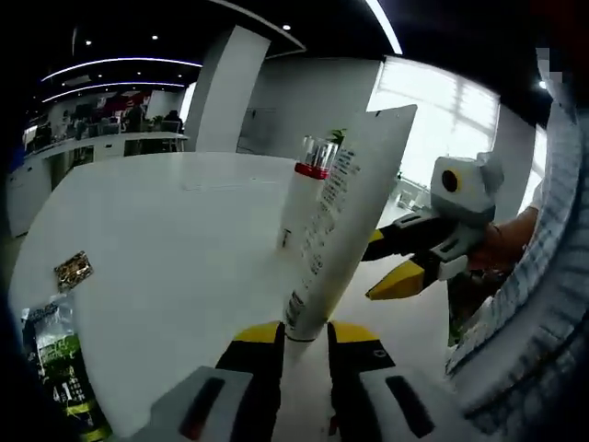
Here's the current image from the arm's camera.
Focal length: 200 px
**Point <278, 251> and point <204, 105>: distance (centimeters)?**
269cm

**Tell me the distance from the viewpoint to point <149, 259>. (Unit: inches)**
Somewhere near 7in.

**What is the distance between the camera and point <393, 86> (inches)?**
The depth is 69in.

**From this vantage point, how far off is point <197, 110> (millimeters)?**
Roughly 2033mm from the viewpoint.

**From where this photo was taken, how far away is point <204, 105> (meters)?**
Looks like 1.92m.

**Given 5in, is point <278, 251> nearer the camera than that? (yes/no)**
No

